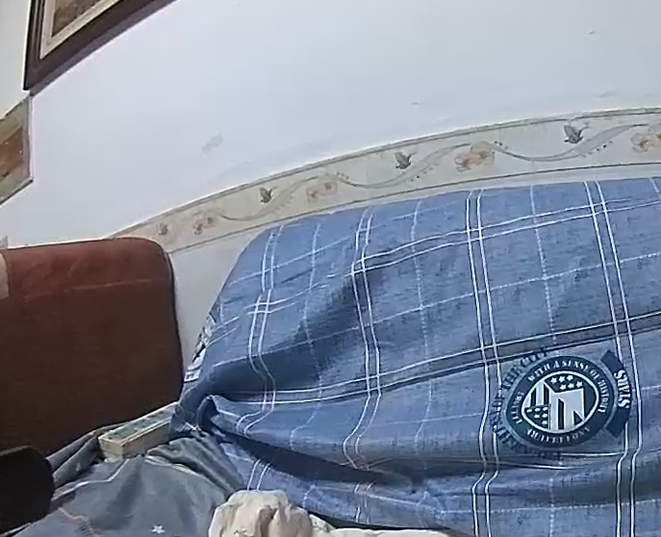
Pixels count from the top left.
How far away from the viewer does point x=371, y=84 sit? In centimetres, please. 109.7 cm
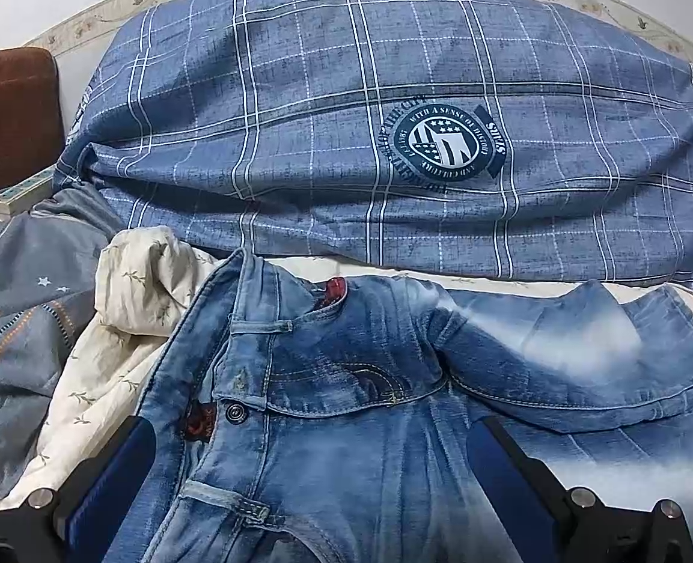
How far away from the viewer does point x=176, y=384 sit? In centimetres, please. 24.4 cm
